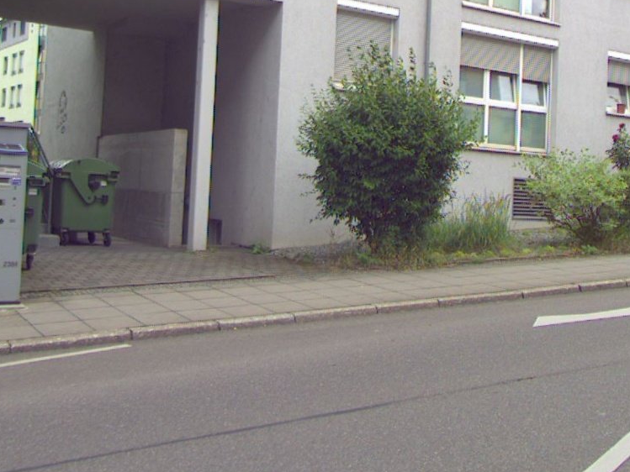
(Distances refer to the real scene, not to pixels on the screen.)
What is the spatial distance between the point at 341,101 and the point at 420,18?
4058 millimetres

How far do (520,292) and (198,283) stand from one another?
4079mm

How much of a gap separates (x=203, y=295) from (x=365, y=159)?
3.82 meters

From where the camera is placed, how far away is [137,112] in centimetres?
1835

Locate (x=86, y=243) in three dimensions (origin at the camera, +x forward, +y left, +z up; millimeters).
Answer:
(13197, 3674, -116)

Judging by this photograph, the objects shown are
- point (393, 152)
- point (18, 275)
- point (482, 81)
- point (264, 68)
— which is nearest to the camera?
point (18, 275)

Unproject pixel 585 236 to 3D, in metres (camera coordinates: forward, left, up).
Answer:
(15.52, -4.97, 0.01)

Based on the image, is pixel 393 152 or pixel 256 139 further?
pixel 256 139

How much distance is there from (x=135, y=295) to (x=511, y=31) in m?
10.9

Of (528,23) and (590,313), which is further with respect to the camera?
(528,23)

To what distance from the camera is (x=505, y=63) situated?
17381mm

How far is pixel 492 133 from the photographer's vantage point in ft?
56.9

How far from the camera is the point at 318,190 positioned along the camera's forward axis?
42.0 feet

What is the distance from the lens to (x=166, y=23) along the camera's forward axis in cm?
1727

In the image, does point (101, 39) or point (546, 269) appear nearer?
point (546, 269)

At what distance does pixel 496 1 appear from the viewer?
17.3 m

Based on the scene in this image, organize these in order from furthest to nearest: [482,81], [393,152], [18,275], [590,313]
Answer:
[482,81] > [393,152] > [18,275] > [590,313]

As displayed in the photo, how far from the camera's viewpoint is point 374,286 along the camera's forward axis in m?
10.4

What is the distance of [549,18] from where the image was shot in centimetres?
1778

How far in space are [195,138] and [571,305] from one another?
22.1 feet

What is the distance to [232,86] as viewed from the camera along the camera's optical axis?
1548cm

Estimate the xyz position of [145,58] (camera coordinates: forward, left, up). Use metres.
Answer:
(18.38, 3.87, 3.87)

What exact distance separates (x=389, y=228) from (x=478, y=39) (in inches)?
232
